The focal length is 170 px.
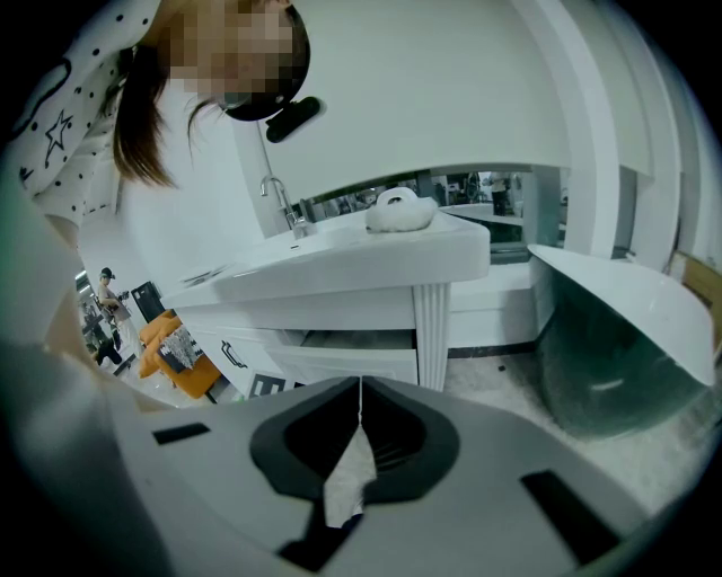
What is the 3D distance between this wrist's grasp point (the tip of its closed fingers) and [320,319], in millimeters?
182

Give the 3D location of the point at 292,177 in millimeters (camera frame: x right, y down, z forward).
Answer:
(-369, -579, 751)

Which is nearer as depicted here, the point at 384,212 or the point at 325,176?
the point at 384,212

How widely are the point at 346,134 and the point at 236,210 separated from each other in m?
0.66

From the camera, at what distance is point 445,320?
0.731ft

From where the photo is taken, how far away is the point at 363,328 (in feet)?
0.87

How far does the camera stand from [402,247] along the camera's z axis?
0.15 m

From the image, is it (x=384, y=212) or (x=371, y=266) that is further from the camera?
(x=384, y=212)

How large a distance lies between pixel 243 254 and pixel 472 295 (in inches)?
45.74

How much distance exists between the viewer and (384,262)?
0.16 metres

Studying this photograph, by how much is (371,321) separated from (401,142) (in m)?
0.76

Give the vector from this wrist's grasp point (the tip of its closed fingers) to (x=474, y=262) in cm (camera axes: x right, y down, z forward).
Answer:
(10.7, -7.8, 3.2)

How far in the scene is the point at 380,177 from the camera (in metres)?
0.68

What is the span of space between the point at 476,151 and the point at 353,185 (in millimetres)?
571

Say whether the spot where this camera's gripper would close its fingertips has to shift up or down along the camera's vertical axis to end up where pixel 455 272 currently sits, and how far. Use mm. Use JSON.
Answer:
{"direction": "up", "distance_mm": 69}

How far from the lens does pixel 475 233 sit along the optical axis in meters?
0.13

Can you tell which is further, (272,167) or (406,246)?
(272,167)

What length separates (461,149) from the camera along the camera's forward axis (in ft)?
1.75

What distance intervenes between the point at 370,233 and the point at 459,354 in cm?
83.6

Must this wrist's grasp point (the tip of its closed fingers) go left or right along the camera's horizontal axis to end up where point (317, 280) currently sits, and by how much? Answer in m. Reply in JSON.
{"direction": "left", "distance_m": 0.046}

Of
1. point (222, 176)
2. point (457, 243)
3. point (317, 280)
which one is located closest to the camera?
point (457, 243)

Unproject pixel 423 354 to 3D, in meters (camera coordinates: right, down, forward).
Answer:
(0.098, 0.108, 0.263)

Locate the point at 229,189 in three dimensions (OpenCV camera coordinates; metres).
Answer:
(-0.686, -0.508, 0.662)

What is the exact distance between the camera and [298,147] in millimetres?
664

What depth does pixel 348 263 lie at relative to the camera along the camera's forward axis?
17.1 cm

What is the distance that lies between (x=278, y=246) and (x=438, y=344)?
2.317ft

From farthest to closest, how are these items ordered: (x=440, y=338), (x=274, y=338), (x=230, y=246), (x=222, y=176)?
(x=230, y=246) > (x=222, y=176) > (x=274, y=338) > (x=440, y=338)
